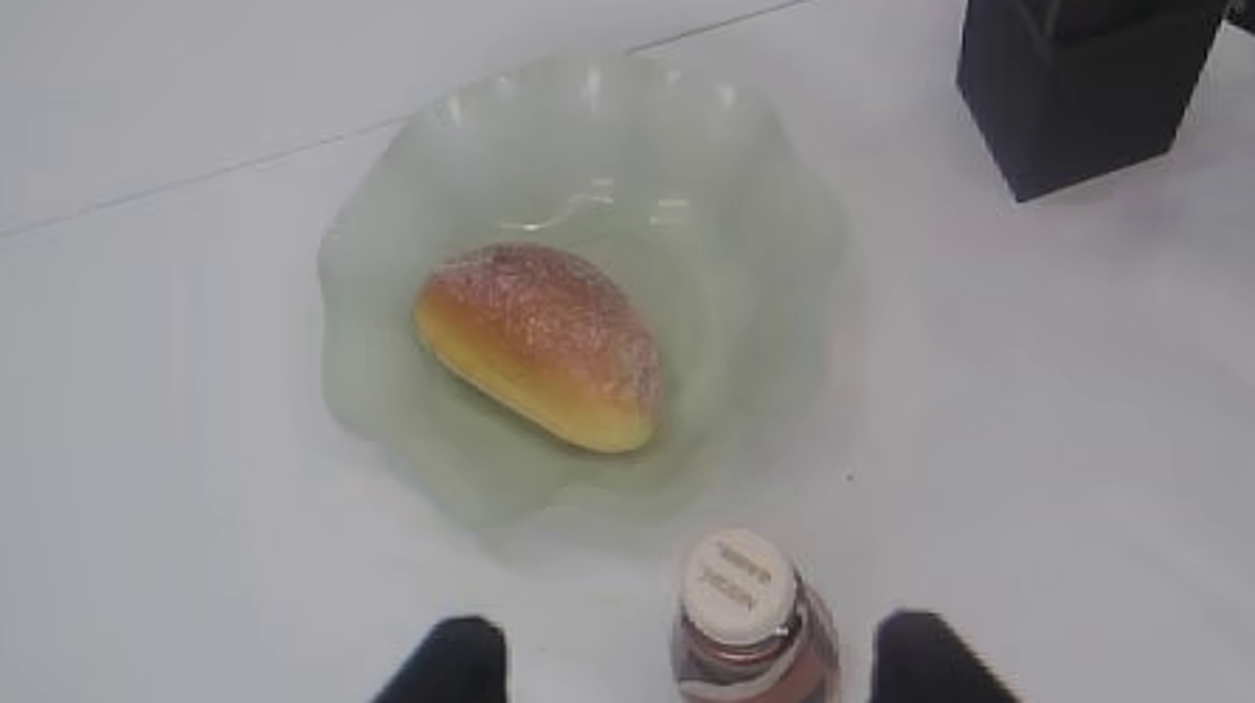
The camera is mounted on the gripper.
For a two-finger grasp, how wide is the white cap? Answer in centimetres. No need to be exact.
The white cap has a width of 3 cm.
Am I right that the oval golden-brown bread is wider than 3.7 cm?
Yes.
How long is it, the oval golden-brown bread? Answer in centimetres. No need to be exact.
In the real world, the longest dimension of the oval golden-brown bread is about 11 cm.
